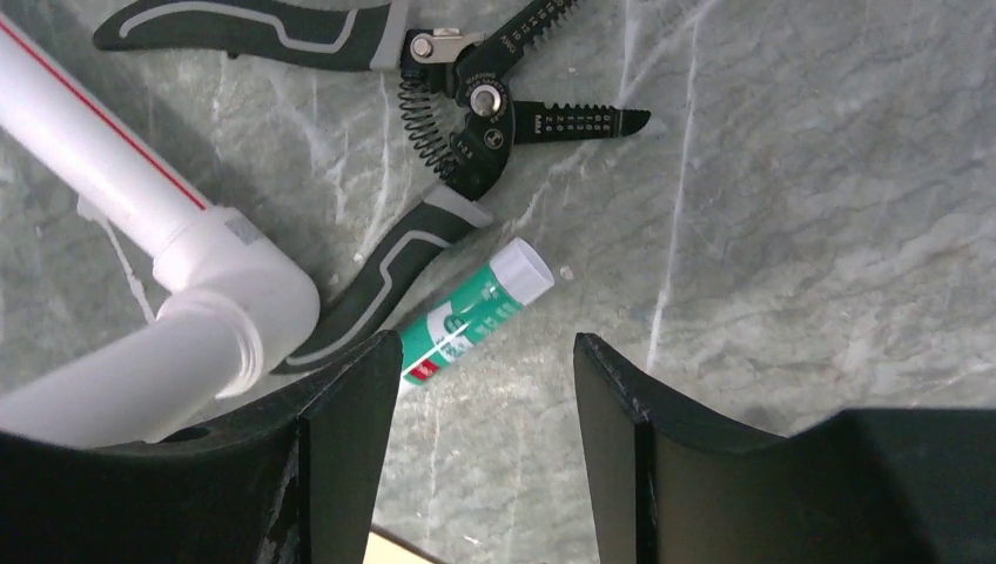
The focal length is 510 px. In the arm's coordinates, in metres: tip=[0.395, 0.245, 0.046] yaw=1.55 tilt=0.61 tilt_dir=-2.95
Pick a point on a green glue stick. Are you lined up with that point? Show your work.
Green glue stick: at (476, 311)
Going straight down, the gripper lands at: (498, 322)
Error right in the image ~ -0.007 m
Error up in the image ~ 0.004 m
Image right, in the arm's axes = (cos(yaw), sin(yaw)) = (cos(1.55), sin(1.55)) = (0.021, 1.000)
Image up, in the arm's axes = (-sin(yaw), cos(yaw)) = (-1.000, 0.021)
Move = error right * image right + error up * image up = -0.007 * (0.021, 1.000) + 0.004 * (-1.000, 0.021) = (-0.004, -0.007) m
Goal = tip + move = (0.395, 0.245) + (-0.004, -0.007) = (0.391, 0.238) m
Distance to move = sqrt((-0.004)**2 + (-0.007)**2) = 0.008 m
Lined up (within 0.02 m)? 0.008 < 0.02, so yes
